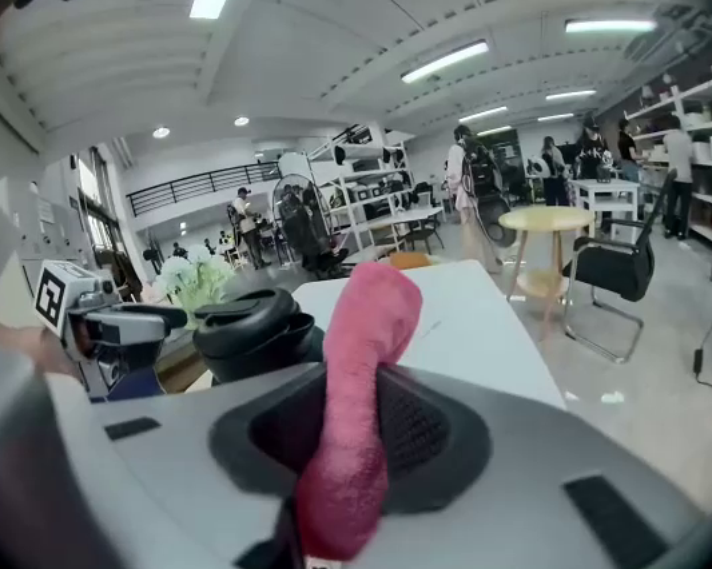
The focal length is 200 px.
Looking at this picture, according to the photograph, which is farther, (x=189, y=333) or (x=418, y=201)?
(x=418, y=201)

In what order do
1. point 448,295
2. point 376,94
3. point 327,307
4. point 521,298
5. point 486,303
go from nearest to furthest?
1. point 486,303
2. point 448,295
3. point 327,307
4. point 521,298
5. point 376,94

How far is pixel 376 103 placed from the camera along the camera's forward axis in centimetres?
309.0

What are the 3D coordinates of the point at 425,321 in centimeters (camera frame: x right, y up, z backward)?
(15.5, -8.4, -44.0)

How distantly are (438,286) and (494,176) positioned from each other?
1.605 meters

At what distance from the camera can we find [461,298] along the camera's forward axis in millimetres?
475

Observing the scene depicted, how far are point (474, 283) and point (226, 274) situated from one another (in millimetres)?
614

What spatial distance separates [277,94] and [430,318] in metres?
3.439

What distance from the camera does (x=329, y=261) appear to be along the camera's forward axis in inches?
100.69

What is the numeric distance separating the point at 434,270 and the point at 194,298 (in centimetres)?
66.4

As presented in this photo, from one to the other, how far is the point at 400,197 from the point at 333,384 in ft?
12.435

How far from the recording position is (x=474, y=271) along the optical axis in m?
0.568

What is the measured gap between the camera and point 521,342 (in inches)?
11.57

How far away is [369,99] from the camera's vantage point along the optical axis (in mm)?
2885

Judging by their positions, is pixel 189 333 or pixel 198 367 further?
pixel 189 333

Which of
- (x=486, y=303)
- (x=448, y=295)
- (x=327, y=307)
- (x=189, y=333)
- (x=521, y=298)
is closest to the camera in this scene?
(x=486, y=303)

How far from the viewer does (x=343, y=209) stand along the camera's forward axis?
270.6cm

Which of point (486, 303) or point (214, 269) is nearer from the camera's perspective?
point (214, 269)

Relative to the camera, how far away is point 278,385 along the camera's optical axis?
0.075m

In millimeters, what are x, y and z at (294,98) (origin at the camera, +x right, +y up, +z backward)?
(-934, 2799, -2234)

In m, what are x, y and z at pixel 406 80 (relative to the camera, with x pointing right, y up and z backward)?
(0.707, 2.713, -1.886)

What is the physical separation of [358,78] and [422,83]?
147.7 cm

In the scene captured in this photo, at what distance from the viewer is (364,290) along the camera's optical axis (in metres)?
0.117
